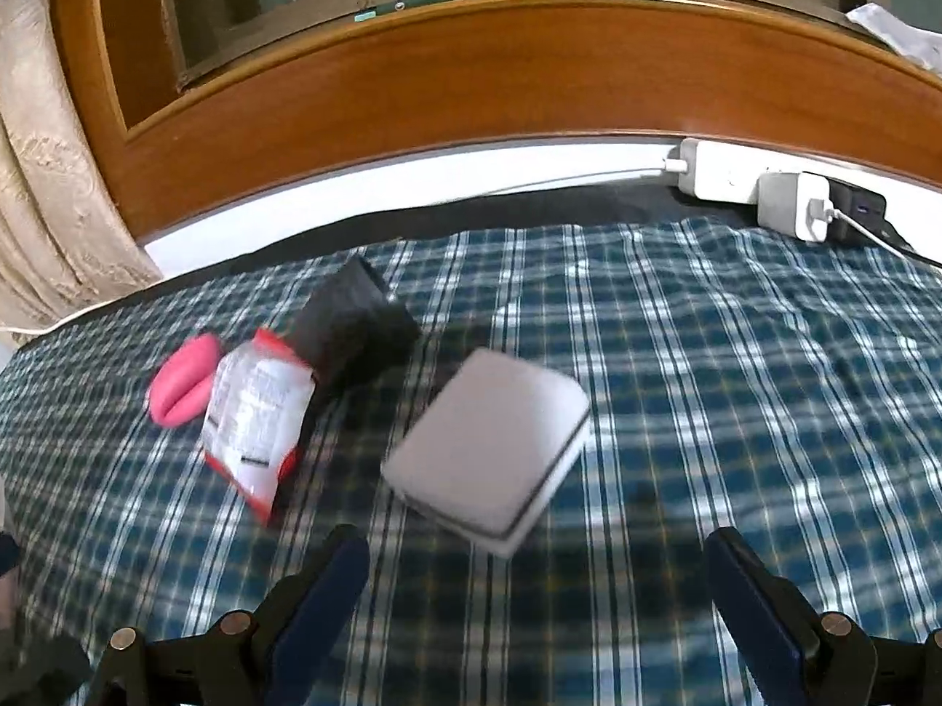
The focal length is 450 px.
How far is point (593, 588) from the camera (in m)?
0.14
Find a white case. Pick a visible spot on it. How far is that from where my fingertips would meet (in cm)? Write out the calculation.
Where the fingertips would meet: pixel (538, 529), depth ≈ 12.9 cm
White case: pixel (489, 443), depth ≈ 14.5 cm
Ahead = object depth − fingertip depth = 14.5 − 12.9 = 1.6 cm
Right of the fingertips ≈ -1.6 cm
Down from the fingertips ≈ -2.4 cm
Straight-line distance = √(ahead² + right² + down²) = √(1.6² + (-1.6)² + (-2.4)²) = 3.3 cm
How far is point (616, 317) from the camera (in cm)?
22.8
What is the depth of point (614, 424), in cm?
18.0
